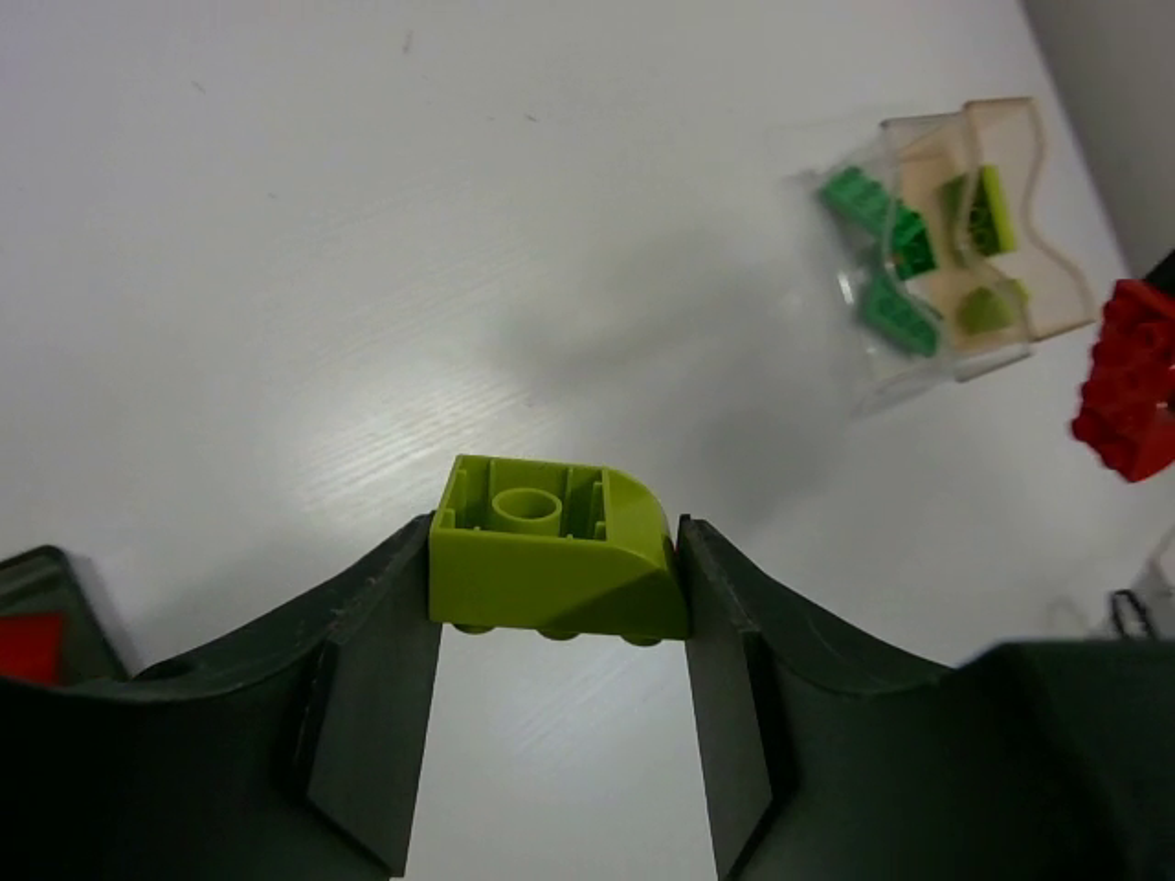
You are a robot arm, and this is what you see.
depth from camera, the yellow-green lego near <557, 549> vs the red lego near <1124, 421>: closer
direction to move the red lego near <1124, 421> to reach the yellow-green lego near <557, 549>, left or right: left
